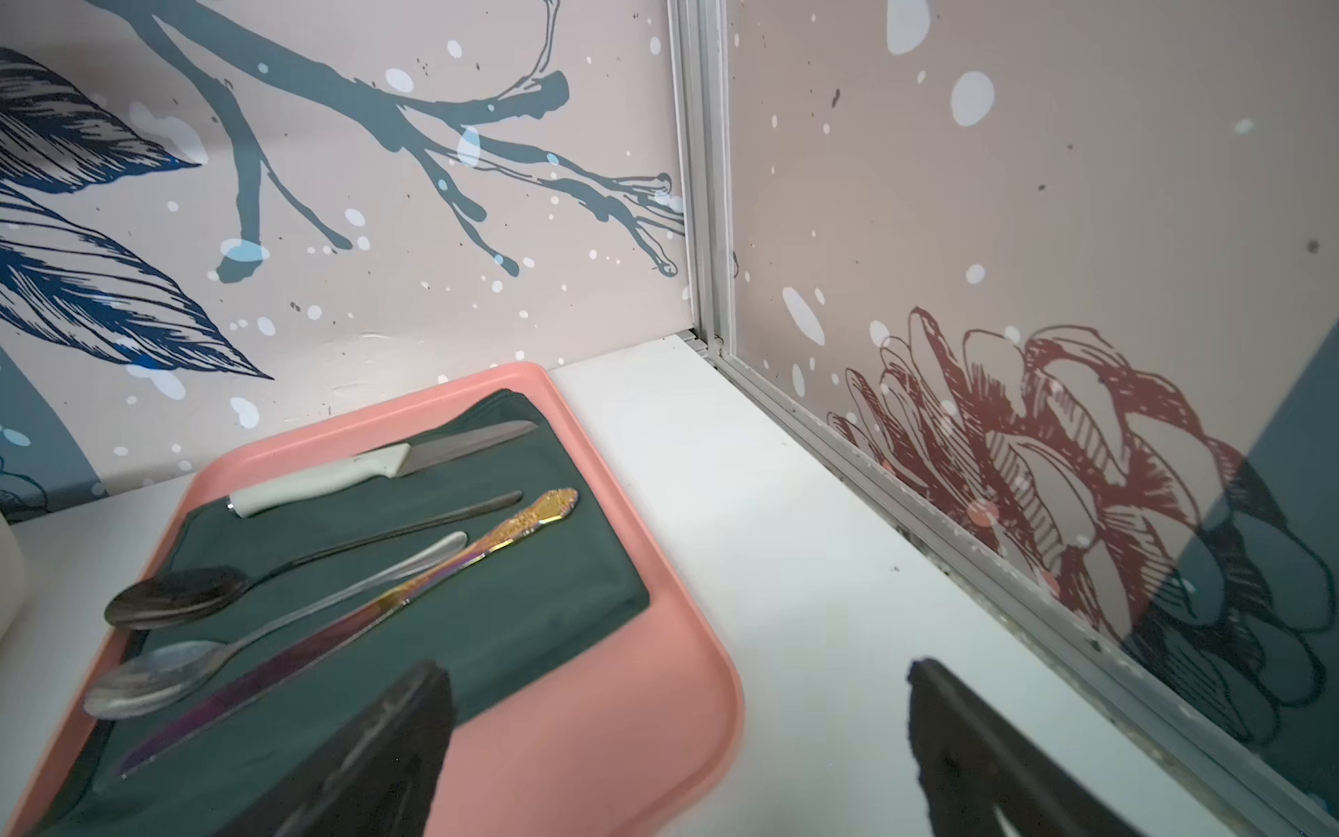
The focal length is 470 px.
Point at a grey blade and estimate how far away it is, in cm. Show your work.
Position in the image: (467, 443)
Opposite edges: (405, 461), (529, 421)
Apparent size = sqrt((529 - 405)^2 + (461 - 421)^2) = 130 px
True size ≈ 9.6 cm
Depth = focal length * true size / apparent size = 470 * 9.6 / 130 = 34.7 cm
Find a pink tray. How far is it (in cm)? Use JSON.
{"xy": [611, 742], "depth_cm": 19.4}
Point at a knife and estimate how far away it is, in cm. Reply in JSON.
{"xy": [397, 460], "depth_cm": 35.2}
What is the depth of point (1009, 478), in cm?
30.5
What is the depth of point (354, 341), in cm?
46.2
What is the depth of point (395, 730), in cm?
7.9
